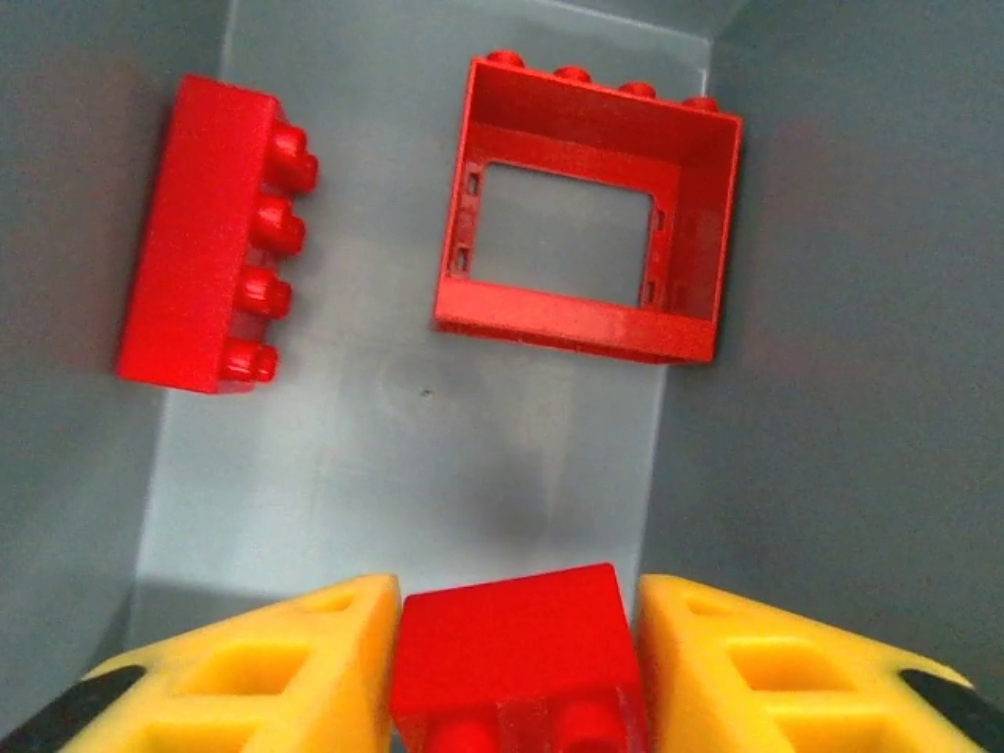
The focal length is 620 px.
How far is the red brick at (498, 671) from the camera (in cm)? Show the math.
Real span ≈ 2.9 cm
Endpoints: (391, 684), (636, 656)
Span in the image = √((636 - 391)² + (684 - 656)²) = 247 px
Depth = focal length · real span / span in the image = 620 · 2.9 / 247 = 7.3 cm
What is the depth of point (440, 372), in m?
0.161
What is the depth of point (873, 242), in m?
0.100
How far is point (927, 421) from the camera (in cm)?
8.5
